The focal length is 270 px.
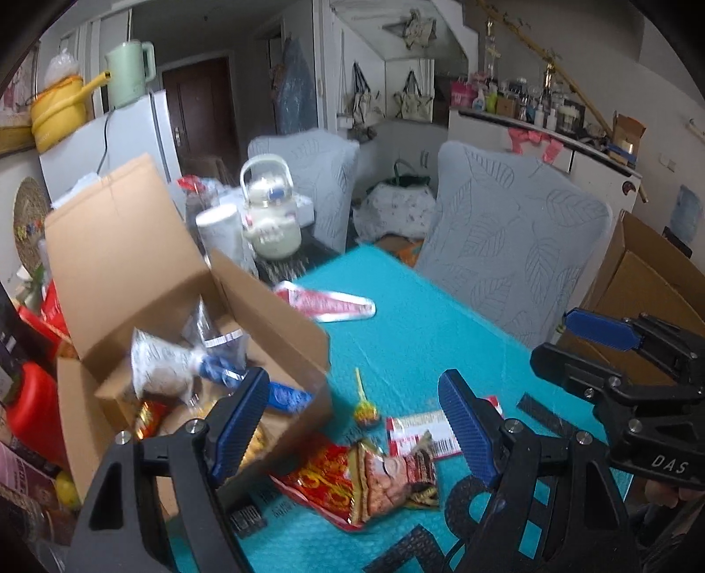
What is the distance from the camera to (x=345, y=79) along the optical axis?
1.47 m

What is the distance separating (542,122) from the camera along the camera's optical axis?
3.129 feet

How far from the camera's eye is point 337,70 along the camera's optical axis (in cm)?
138.4

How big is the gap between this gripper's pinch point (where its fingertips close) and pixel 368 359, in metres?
0.20

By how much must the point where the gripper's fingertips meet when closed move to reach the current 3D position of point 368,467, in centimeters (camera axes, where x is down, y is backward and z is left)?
(9.9, -5.3, -1.4)

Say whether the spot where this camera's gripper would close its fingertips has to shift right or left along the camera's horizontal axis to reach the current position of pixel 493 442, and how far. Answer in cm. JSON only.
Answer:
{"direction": "right", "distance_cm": 4.3}

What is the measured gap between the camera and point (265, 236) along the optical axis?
1.474ft

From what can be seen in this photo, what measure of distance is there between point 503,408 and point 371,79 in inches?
88.50

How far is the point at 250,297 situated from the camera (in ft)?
0.88

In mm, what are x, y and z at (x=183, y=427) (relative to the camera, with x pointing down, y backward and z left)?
(41, -68, 54)

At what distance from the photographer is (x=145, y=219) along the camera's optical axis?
289mm

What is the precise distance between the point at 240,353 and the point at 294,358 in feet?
0.27

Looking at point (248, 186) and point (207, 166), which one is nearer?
point (248, 186)

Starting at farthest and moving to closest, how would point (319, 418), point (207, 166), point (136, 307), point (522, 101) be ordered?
point (522, 101) → point (207, 166) → point (136, 307) → point (319, 418)

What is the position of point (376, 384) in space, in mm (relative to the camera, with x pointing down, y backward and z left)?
(99, -302, -29)

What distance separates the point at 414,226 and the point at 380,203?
25.7cm

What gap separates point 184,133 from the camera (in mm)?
2520

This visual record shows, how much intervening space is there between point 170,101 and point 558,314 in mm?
4060

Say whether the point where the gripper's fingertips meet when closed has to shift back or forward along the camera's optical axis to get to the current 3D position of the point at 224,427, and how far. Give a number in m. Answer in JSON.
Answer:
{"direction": "back", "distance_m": 0.059}

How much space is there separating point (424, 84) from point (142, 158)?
8.212 ft

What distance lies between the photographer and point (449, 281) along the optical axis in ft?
2.08

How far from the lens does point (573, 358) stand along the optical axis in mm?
90

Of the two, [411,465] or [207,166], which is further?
[207,166]

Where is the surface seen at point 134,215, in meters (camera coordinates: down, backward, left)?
(-0.119, -0.281, 0.311)

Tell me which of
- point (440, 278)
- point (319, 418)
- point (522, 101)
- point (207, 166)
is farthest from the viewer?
point (522, 101)

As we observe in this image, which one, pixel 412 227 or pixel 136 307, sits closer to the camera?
pixel 136 307

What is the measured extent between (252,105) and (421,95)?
196.6 cm
